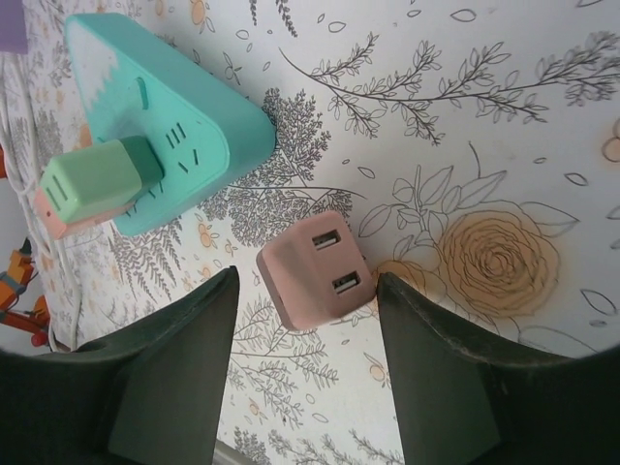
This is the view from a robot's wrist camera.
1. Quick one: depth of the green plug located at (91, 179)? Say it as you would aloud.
seven inches
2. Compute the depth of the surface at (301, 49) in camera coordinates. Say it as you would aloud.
seven inches
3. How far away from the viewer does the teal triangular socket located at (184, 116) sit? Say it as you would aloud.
seven inches
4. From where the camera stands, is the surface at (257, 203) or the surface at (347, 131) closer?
the surface at (347, 131)
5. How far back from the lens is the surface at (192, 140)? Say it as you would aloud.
seven inches
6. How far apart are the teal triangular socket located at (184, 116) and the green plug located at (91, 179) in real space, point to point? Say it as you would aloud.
two inches
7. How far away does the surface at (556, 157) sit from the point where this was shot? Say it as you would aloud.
four inches
